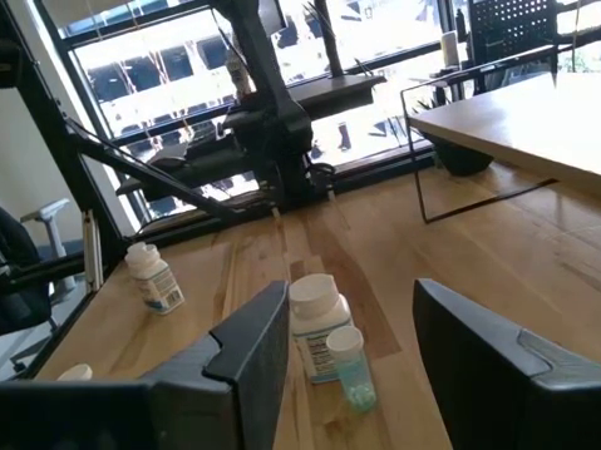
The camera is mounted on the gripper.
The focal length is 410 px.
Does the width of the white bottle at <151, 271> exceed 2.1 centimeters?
Yes.
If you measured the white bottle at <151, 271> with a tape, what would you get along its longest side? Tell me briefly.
Maybe 9.8 centimeters.
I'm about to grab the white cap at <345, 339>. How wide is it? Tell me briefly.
2.6 centimeters, roughly.
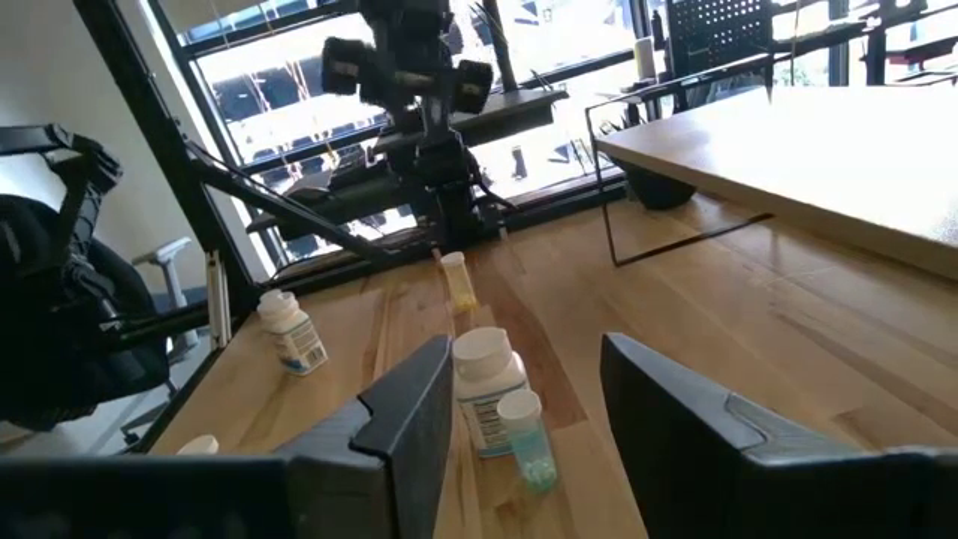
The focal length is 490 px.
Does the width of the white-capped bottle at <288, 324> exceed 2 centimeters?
Yes.
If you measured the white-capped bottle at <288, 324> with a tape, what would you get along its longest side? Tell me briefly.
Maybe 9.6 centimeters.
